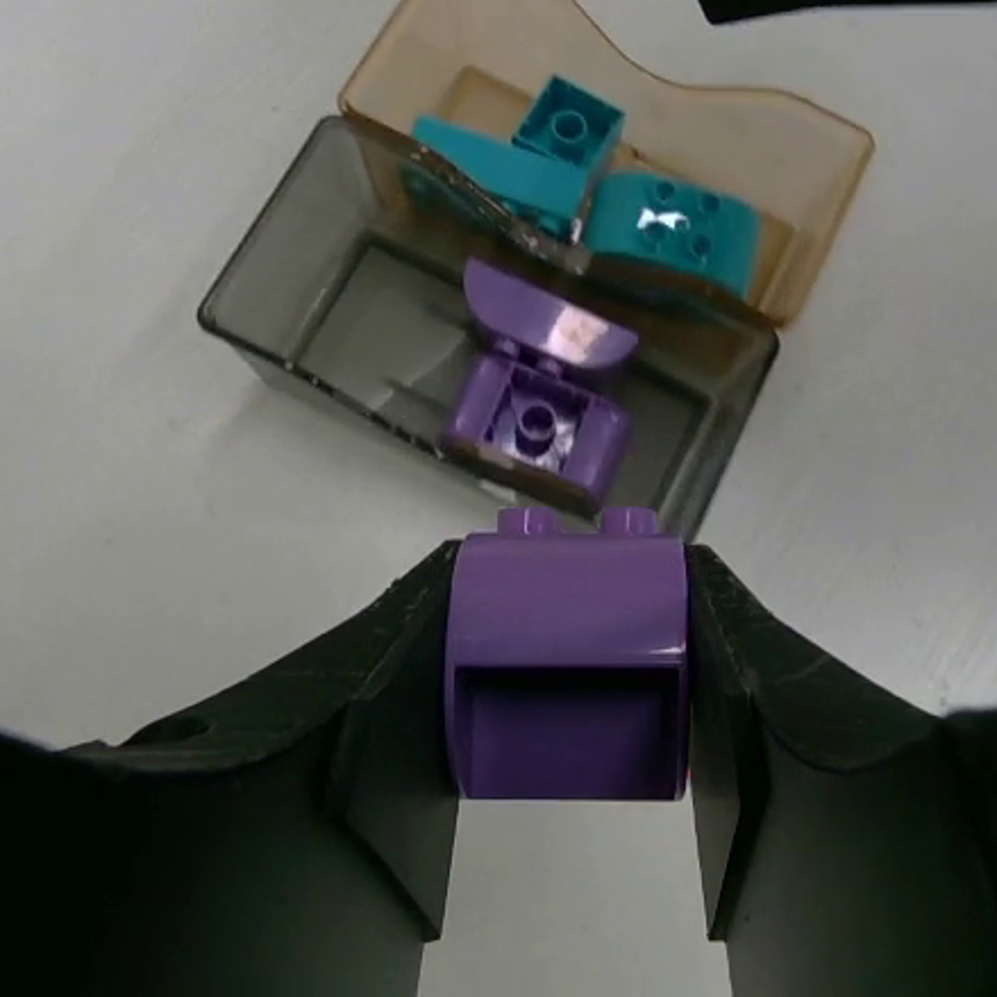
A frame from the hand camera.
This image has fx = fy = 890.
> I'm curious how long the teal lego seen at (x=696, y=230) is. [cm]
5.8 cm.
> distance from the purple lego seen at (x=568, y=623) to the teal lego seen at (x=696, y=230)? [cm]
21.1 cm.
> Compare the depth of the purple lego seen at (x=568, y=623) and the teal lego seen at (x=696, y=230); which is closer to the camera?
The purple lego.
